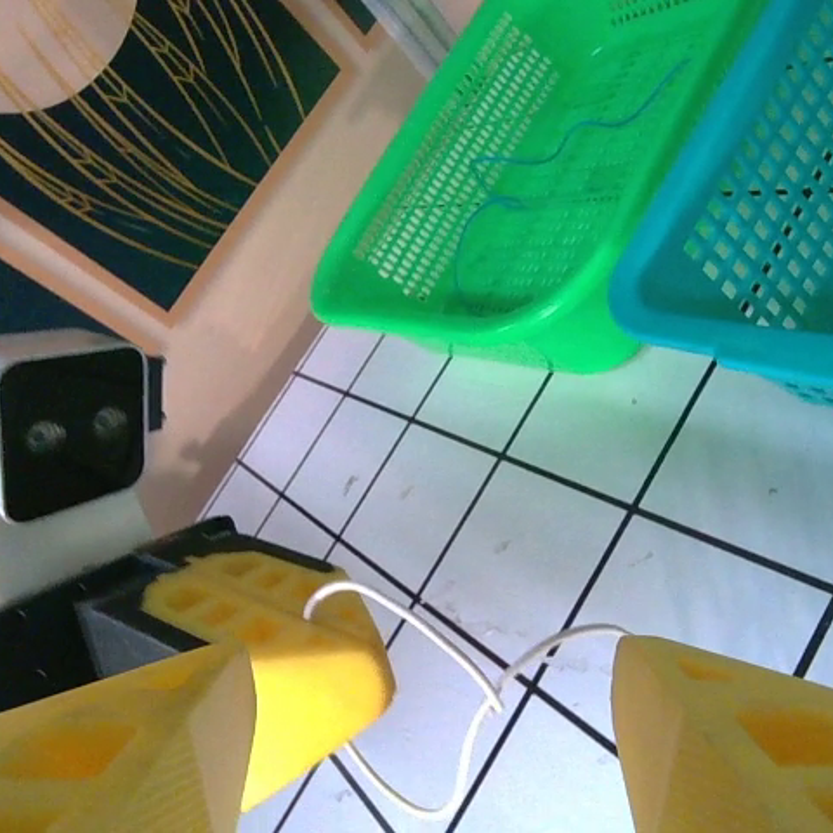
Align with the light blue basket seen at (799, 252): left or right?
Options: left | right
right

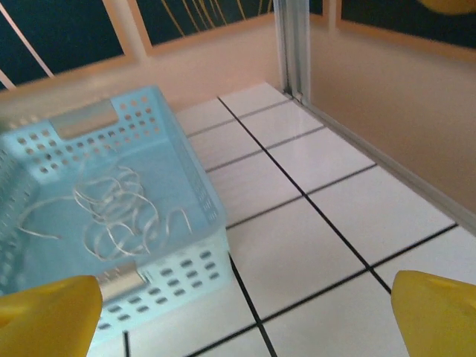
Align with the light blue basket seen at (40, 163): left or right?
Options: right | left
left

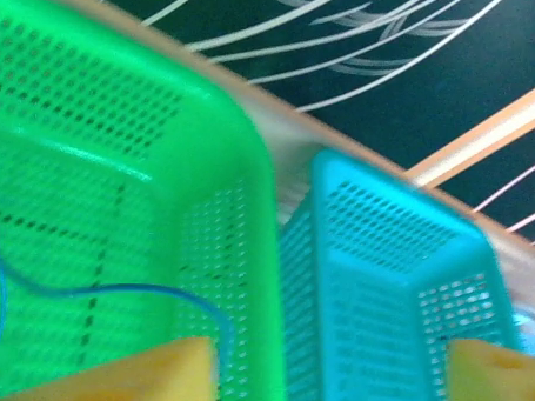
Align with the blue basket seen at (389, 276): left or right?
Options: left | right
right

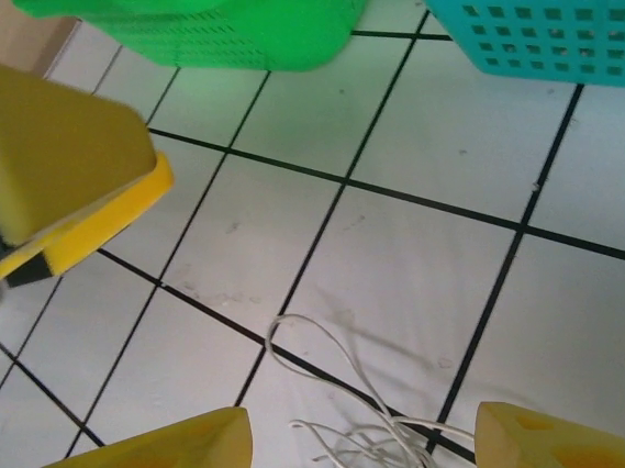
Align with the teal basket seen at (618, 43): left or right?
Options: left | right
right

